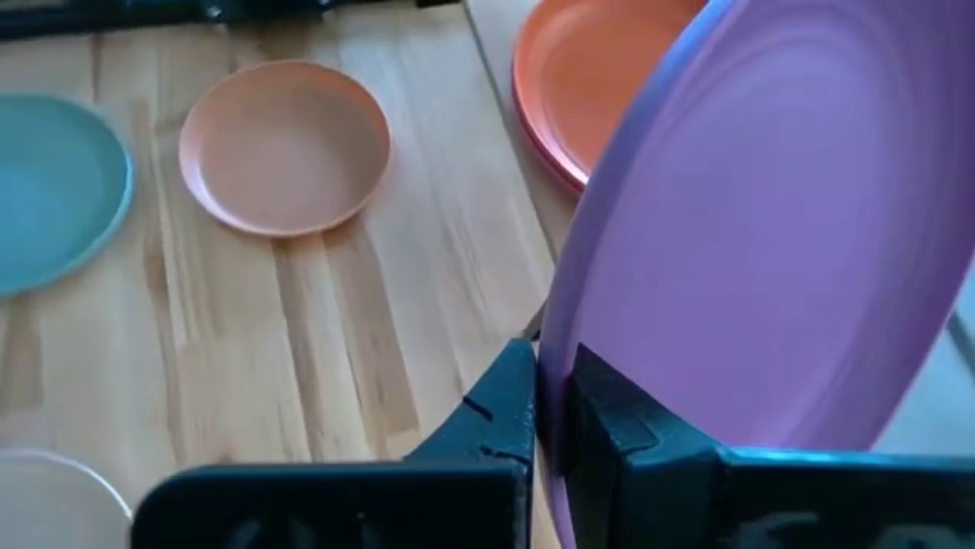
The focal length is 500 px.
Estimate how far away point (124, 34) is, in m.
0.489
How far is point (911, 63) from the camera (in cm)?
15.0
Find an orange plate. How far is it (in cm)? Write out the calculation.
Location: (285, 130)
Edge pixels: (180, 148), (389, 148)
Apparent span = 389 - 180 = 209 px
Physical span ≈ 19.1 cm
Distance from the camera = focal length × physical span / apparent span = 500 × 19.1 / 209 = 45.7 cm
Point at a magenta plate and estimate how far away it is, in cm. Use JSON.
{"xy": [764, 264], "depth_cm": 16.0}
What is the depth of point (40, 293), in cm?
40.1
